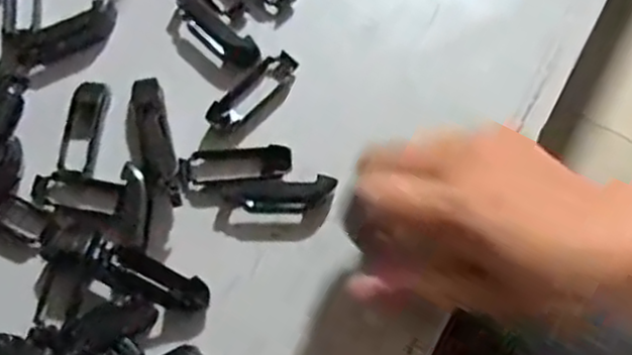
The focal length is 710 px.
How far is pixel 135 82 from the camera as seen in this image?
0.369 m

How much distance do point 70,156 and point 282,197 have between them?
107mm

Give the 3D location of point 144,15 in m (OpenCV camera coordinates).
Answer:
(-0.091, -0.086, 0.382)

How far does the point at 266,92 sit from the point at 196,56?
0.042 m

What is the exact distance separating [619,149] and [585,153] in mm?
45

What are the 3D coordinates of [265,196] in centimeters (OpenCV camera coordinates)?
(-2.5, 0.9, 35.3)

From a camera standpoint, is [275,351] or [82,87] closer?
[275,351]

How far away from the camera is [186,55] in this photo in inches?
14.86

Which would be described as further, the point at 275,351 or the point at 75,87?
the point at 75,87

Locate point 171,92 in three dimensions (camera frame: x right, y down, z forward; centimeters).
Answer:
(-7.5, -4.4, 36.9)

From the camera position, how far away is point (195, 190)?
1.161 feet

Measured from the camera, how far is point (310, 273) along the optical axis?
344 millimetres

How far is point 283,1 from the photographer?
0.386 meters

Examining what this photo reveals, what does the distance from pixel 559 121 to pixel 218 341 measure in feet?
2.419

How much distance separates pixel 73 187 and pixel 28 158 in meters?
0.027

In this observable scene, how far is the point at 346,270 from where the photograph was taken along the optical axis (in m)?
0.344

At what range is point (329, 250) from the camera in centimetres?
34.6

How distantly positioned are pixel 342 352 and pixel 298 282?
39 mm

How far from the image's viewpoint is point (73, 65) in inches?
14.62

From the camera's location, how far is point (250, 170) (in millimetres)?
355
